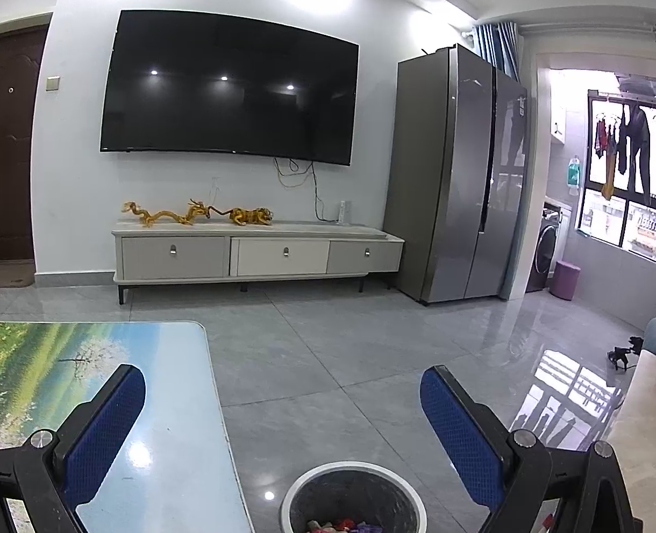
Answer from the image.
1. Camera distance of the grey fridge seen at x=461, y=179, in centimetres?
Estimated at 196 cm.
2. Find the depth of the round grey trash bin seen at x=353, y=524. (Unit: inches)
Depth: 21 in.
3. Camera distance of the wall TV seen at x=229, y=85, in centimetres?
Roughly 166 cm from the viewpoint.
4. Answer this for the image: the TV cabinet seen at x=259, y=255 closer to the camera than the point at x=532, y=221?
Yes.
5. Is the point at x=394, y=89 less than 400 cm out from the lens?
Yes.
